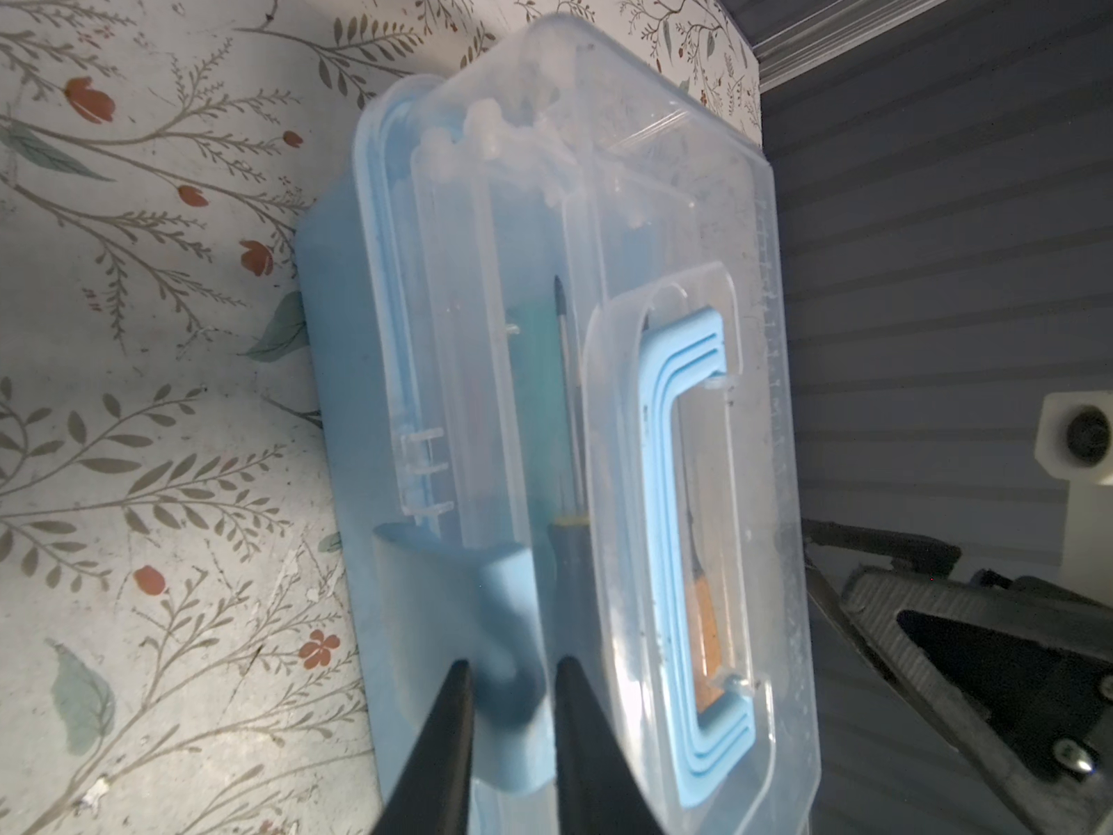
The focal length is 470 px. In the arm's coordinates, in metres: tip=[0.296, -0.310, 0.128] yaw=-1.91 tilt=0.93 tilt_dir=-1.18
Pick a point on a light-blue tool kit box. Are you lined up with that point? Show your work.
Light-blue tool kit box: pixel (501, 506)
Going straight down, the gripper lands at: (510, 689)
Error right in the image ≈ 0.008 m
Error up in the image ≈ 0.032 m
Image right, in the arm's axes = (cos(yaw), sin(yaw)) = (cos(-1.91), sin(-1.91)) = (-0.333, -0.943)
Image up, in the arm's axes = (-sin(yaw), cos(yaw)) = (0.943, -0.333)
Move = error right · image right + error up · image up = 0.008 · (-0.333, -0.943) + 0.032 · (0.943, -0.333) = (0.028, -0.018) m
Target = tip + move = (0.296, -0.310) + (0.028, -0.018) = (0.324, -0.328) m
Distance to move = √(0.028² + (-0.018)²) = 0.033 m
Lined up (within 0.02 m)? 0.033 ≥ 0.02, so no
